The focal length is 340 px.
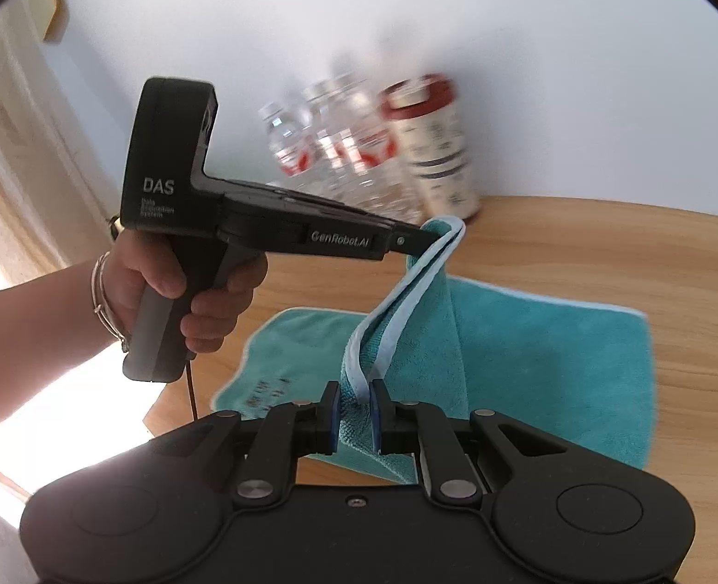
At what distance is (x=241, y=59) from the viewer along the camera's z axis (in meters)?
0.443

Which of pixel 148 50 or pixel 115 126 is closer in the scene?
pixel 148 50

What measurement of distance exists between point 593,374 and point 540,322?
7.0cm

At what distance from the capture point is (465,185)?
391mm

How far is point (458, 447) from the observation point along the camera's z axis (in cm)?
6.9

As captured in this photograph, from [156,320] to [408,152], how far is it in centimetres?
32.9

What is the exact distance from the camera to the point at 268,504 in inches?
1.92

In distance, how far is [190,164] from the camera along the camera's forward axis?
0.134m

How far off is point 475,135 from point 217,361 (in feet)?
1.509

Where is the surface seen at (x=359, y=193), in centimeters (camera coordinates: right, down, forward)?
(0.1, -14.4, 48.6)

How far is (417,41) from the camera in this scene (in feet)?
1.068

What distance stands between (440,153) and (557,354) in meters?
0.247

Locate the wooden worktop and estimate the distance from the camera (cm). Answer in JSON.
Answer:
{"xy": [592, 239], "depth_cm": 31.5}

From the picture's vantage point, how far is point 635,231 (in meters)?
0.290

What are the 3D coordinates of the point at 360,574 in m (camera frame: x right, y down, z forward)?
(0.000, 0.039, 0.035)

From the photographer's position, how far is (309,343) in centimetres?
38.5

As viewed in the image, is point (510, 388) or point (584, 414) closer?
point (584, 414)

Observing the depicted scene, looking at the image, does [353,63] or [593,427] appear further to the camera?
[353,63]
